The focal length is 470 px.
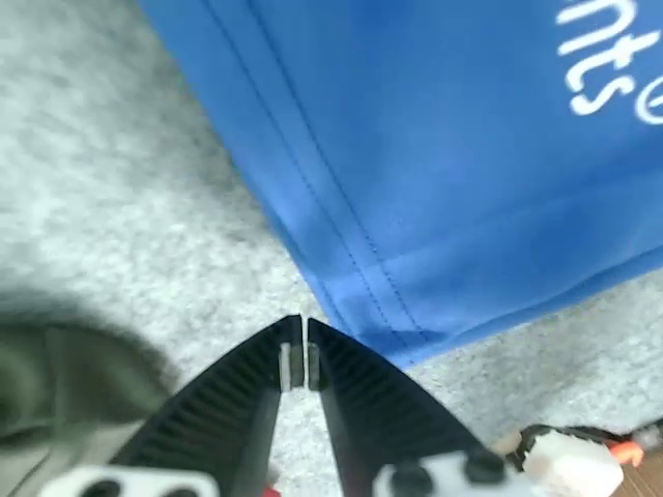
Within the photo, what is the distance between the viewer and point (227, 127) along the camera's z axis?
10.8cm

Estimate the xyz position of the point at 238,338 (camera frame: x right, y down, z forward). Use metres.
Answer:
(-0.030, 0.029, 0.155)

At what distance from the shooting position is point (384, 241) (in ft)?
0.44

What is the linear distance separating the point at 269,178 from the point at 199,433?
0.06 m

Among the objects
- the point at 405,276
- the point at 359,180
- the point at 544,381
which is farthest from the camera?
the point at 544,381

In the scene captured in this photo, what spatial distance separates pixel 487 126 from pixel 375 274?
5.1 cm

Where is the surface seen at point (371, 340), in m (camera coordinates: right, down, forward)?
(0.014, 0.030, 0.154)

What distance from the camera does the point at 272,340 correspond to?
11.8 cm

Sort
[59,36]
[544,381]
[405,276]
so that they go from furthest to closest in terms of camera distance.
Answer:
[544,381] → [405,276] → [59,36]

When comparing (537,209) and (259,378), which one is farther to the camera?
(537,209)

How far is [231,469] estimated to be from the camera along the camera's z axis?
0.266 feet

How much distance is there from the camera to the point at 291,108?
0.352ft

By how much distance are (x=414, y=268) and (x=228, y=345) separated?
67 millimetres

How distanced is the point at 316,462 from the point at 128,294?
0.12 metres

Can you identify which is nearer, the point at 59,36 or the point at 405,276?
the point at 59,36

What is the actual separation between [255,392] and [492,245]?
82mm

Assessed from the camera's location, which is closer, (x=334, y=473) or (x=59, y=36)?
(x=59, y=36)

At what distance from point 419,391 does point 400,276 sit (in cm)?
4.8

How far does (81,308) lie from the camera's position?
0.14m

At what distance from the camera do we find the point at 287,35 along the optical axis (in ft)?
0.32

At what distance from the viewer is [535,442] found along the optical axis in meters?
0.23

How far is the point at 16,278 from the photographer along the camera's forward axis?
125mm

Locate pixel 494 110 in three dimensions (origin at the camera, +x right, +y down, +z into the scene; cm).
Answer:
(4.0, -3.4, 11.5)
